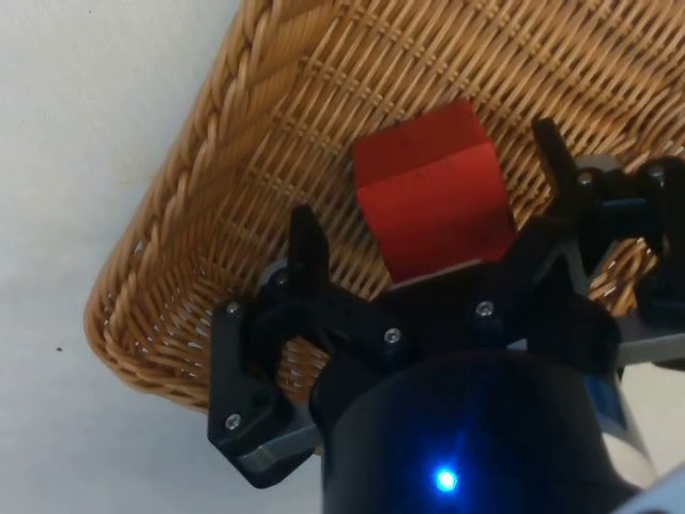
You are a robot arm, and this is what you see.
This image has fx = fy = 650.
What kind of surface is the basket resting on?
A plain, whitish surface.
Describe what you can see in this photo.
A black robot gripper with two open fingers is reaching over a woven wicker basket. A red block sits in the basket between the fingers. The basket rests on a pale, whitish surface.
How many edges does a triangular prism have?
A triangular prism has nine edges.
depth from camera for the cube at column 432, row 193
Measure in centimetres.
Approximately 22.5 cm.
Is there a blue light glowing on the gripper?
Yes, a bright blue light is glowing on the gripper's body.
